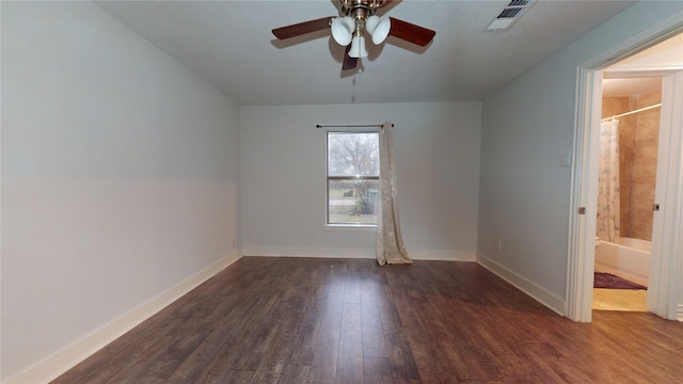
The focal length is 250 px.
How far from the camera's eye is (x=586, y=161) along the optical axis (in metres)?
1.93

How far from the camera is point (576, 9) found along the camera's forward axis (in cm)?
162

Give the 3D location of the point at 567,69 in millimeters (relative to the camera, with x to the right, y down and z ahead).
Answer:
(1901, -1029, 2072)

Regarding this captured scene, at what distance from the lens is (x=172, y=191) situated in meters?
2.31

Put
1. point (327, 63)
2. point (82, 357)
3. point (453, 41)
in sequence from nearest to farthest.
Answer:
point (82, 357) → point (453, 41) → point (327, 63)

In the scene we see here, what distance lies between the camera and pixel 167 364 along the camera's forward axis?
1.52 meters

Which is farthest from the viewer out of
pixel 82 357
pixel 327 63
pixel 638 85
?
pixel 638 85

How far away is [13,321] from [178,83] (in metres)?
2.06

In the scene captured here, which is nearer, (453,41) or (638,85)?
(453,41)

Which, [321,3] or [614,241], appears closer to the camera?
[321,3]

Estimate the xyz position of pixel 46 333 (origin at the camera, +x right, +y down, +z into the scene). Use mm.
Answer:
(-1645, 788, 1372)

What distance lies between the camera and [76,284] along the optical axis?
60.0 inches

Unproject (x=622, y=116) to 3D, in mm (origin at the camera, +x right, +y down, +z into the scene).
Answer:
(3986, -1066, 3488)

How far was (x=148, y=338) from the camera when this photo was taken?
1766 millimetres

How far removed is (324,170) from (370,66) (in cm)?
163

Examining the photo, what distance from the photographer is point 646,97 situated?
3379mm

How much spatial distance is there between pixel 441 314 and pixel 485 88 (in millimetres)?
2632

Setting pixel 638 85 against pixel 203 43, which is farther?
pixel 638 85

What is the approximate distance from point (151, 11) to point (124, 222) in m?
1.50

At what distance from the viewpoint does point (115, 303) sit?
5.82 feet

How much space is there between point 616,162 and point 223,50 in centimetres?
507

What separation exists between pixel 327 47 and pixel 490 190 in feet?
8.76

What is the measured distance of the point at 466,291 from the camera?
8.41ft
